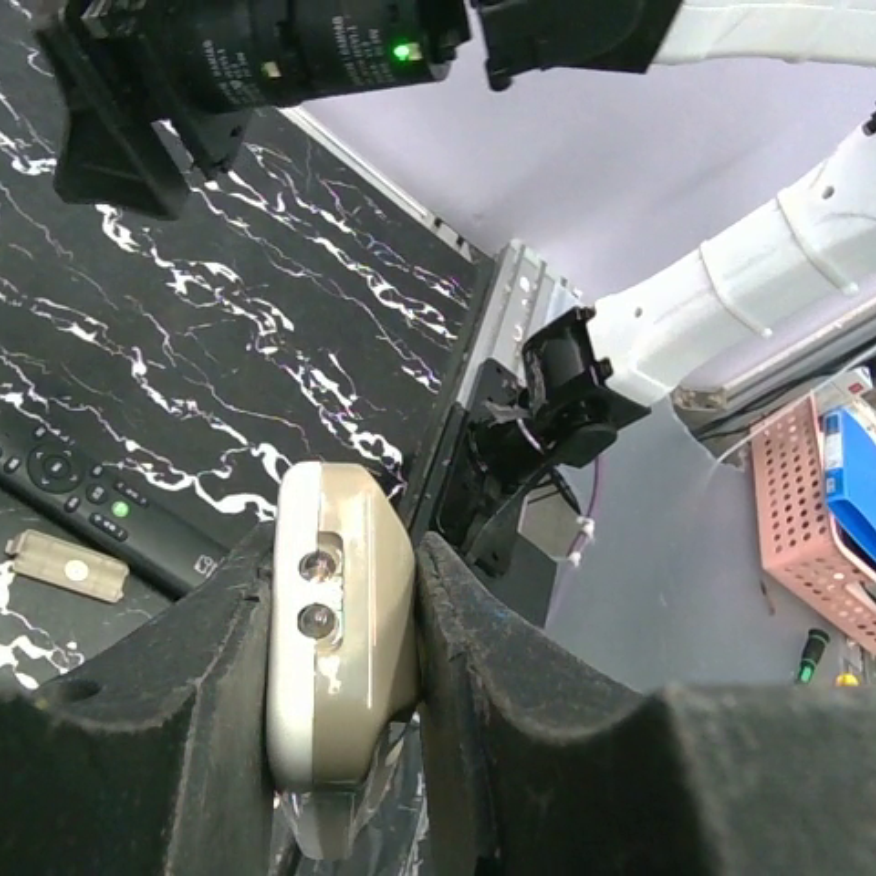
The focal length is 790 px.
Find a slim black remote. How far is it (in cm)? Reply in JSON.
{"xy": [30, 460], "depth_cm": 41.1}
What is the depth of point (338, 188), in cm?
70.1
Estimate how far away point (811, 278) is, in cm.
42.8
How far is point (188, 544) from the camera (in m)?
0.442
